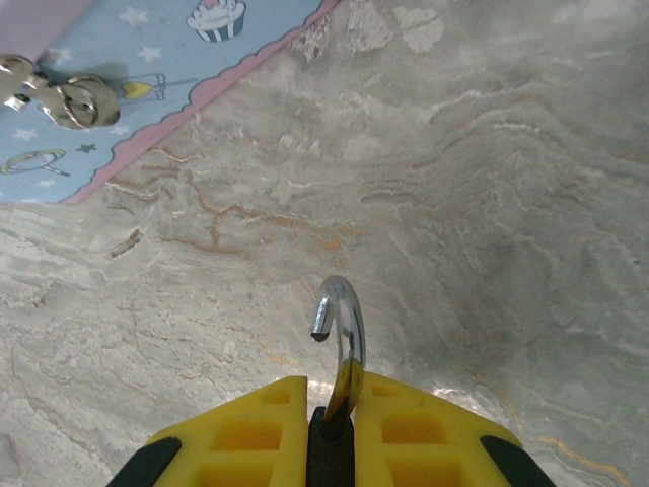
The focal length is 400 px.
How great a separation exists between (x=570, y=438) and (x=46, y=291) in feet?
0.80

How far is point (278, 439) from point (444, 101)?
0.323 feet

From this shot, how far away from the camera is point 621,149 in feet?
0.32

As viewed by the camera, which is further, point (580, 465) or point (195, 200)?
point (195, 200)

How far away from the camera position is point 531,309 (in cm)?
11.0

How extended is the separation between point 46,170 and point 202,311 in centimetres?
8.3

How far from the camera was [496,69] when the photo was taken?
10.8cm

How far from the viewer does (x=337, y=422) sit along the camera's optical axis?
76mm

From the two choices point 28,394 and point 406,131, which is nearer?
point 406,131

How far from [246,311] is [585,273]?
0.369 ft

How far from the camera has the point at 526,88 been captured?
0.346ft

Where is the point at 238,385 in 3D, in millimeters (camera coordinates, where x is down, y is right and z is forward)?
(57, -35, 158)

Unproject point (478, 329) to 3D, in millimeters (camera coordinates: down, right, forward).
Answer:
(25, 45, 117)

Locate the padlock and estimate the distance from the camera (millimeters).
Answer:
[351,341], 75 millimeters

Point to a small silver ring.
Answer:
[73, 101]

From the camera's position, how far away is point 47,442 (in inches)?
8.76

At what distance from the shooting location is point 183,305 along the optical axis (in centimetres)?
16.8

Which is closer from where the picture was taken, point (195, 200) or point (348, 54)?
point (348, 54)

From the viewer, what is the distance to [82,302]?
19.9 centimetres
